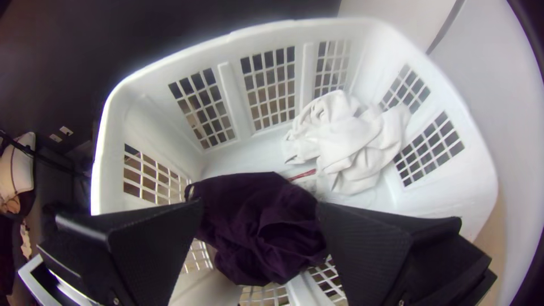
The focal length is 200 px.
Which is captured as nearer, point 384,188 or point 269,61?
point 269,61

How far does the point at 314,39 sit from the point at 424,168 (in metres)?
0.325

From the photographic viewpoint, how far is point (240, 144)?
46.3cm

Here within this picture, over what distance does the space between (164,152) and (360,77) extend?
45.3 cm

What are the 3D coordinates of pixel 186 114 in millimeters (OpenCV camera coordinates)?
(-136, -80, 346)

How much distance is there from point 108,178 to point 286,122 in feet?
1.273

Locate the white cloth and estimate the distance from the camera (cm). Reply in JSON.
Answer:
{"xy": [355, 139], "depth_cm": 32.6}

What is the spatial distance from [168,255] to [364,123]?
375mm

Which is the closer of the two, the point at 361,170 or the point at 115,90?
the point at 115,90

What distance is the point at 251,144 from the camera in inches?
18.50

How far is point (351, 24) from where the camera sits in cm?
27.9

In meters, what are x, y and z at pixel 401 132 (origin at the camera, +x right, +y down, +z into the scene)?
(0.283, -0.048, 0.308)

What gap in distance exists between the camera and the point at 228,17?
615 mm

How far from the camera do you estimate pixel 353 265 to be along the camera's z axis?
0.067m

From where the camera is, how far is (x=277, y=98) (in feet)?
1.306

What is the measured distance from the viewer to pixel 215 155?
0.463 meters

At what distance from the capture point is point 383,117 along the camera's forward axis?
32.1cm

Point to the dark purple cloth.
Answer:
(260, 227)

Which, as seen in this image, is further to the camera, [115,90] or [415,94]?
[415,94]
